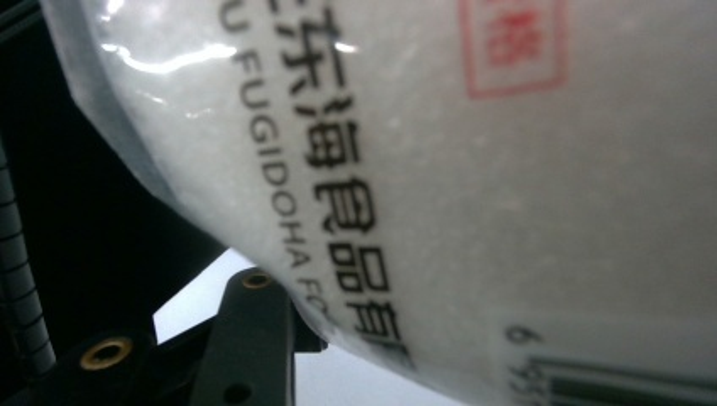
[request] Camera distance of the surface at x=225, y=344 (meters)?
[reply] It's roughly 0.070m from the lens.
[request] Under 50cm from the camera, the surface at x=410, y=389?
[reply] yes
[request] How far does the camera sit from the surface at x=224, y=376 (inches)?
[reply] The camera is 2.5in from the surface at x=224, y=376.
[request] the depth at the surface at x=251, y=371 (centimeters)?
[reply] Roughly 6.5cm.
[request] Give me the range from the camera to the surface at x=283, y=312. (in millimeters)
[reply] The surface at x=283, y=312 sits about 81mm away.
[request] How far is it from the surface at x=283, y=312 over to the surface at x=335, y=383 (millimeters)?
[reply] 187mm
